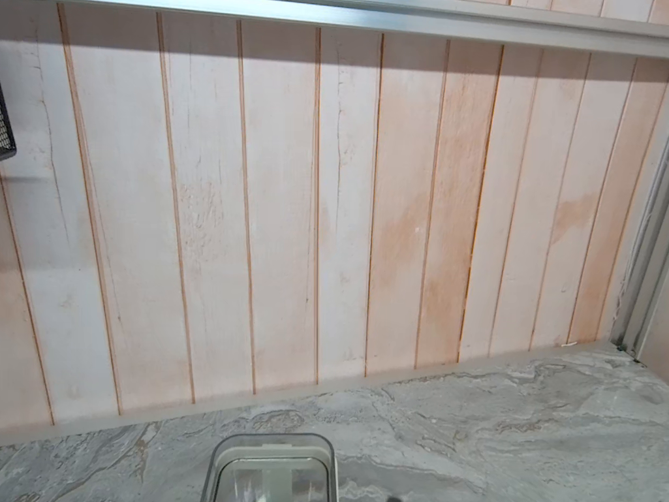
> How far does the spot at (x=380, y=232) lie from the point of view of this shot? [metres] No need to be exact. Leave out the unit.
0.49
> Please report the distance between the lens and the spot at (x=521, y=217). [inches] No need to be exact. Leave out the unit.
21
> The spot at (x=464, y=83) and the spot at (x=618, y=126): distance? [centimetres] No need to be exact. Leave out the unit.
22
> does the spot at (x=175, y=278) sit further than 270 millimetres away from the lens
yes
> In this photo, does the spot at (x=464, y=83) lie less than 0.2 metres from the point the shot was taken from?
no
